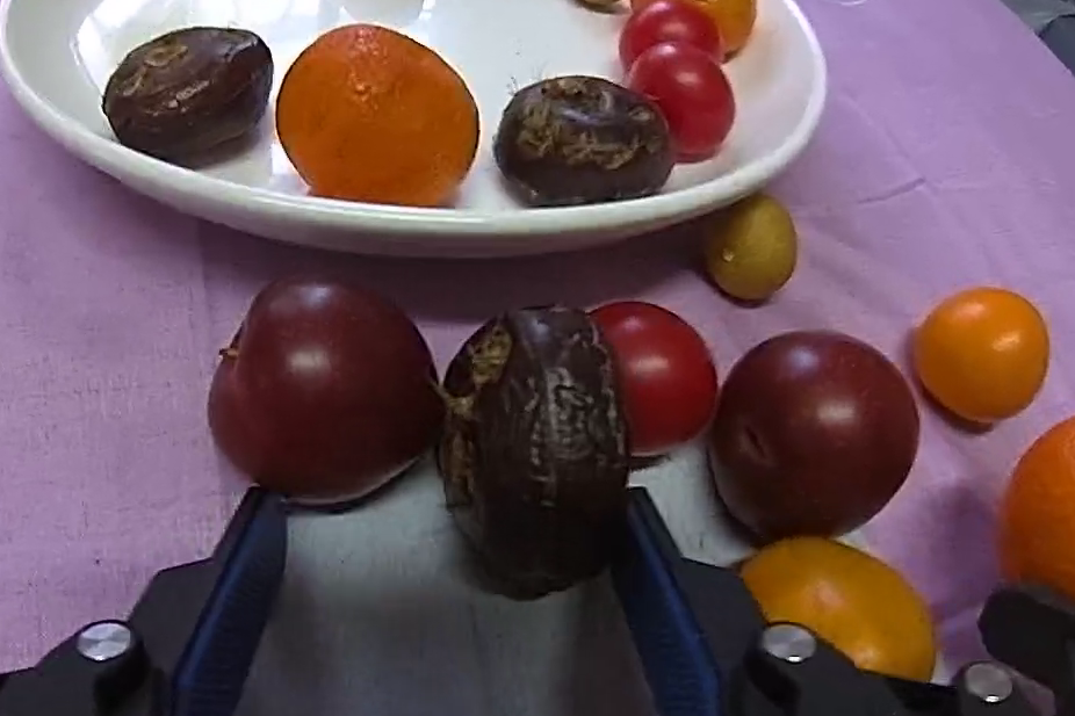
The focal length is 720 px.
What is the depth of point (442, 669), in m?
0.111
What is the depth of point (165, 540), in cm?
11.9
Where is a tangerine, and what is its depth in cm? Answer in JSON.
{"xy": [374, 121], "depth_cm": 13.6}
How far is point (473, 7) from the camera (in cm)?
22.6
